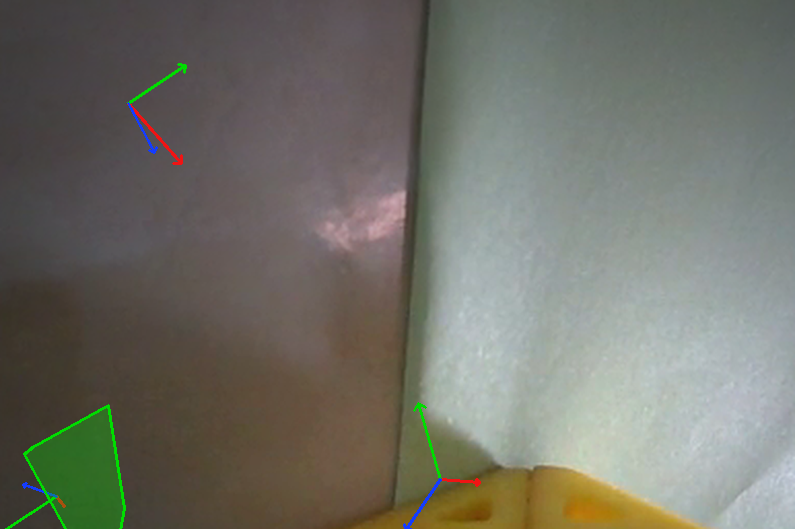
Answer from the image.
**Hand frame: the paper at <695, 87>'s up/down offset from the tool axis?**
up: 4.6 cm

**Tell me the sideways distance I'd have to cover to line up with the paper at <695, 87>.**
right: 1.9 cm

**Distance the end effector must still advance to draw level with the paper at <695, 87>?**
1.7 cm

